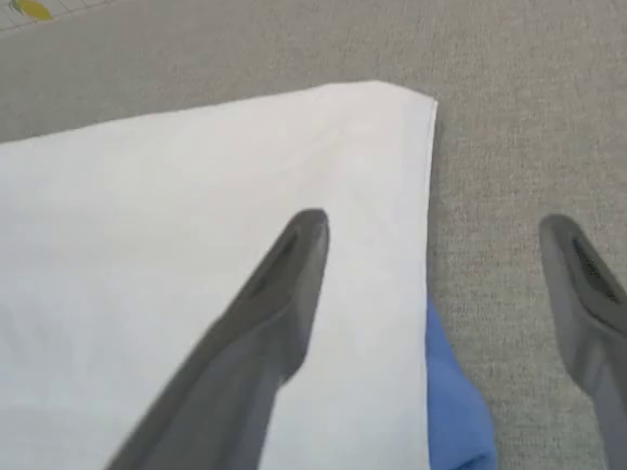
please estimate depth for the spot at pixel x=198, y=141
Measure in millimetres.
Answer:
290
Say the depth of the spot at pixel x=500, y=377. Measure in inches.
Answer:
6.6
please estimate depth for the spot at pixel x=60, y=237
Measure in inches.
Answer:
11.5
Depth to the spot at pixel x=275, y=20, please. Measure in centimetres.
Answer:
34.0
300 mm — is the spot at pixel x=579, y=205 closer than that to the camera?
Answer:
Yes.
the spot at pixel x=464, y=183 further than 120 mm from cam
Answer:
Yes.
